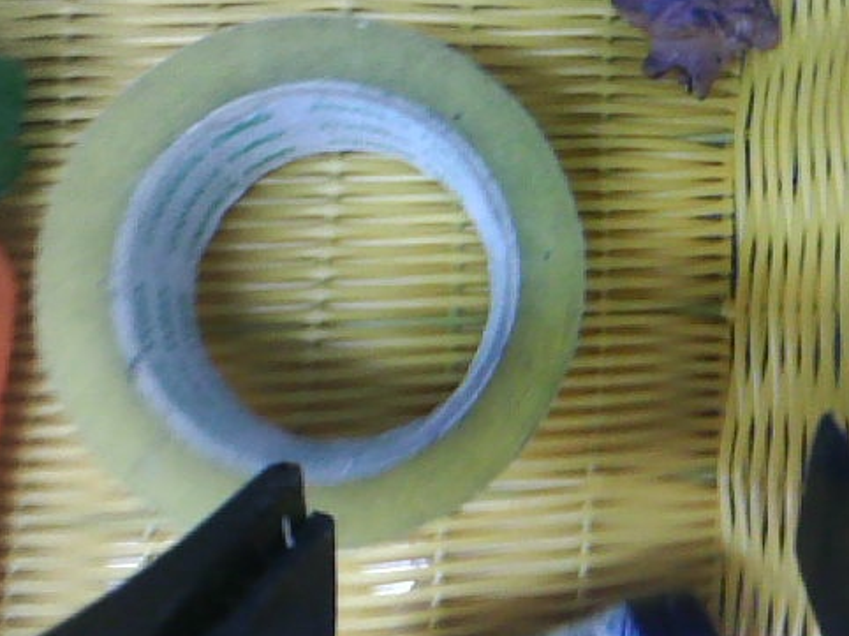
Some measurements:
- fingertip-to-tape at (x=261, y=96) lateral offset: 63 mm left.
- sideways and up-down fingertip shift to the yellow basket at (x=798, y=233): 60 mm right / 6 mm up.
- the yellow basket axial distance ahead of gripper: 112 mm.
- the tape ahead of fingertips along the approach axis: 87 mm.
- Wrist camera up/down from the gripper axis toward the tape: Up.
